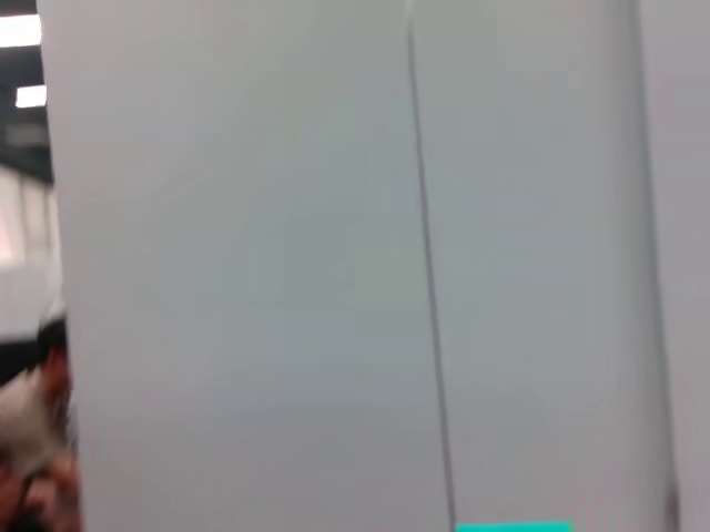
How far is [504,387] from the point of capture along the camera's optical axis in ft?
2.550

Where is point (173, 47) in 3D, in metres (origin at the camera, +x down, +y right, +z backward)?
(-0.253, -0.214, -0.771)

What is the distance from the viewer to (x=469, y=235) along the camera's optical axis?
30.50 inches

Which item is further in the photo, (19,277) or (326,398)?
(19,277)

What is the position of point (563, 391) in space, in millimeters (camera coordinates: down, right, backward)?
(141, 231, -778)

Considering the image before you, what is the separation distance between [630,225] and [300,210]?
0.377 meters

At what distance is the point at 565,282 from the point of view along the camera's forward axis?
776 millimetres

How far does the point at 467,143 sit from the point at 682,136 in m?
0.225

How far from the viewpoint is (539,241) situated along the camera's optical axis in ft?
2.542

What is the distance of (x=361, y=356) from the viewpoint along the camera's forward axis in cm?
77.2

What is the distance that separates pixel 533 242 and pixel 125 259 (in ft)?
1.528

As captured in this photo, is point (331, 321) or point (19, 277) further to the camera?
point (19, 277)

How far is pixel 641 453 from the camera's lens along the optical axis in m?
0.776

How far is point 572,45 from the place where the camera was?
761 millimetres

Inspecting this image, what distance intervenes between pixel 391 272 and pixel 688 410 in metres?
0.358

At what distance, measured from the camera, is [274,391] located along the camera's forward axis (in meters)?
0.767

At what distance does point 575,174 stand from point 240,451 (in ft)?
1.621

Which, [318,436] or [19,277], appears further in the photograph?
[19,277]

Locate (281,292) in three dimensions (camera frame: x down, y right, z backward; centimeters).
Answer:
(2.6, -9.3, -77.0)

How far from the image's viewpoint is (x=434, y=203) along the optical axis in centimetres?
77.3

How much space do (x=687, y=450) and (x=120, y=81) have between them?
2.481 feet
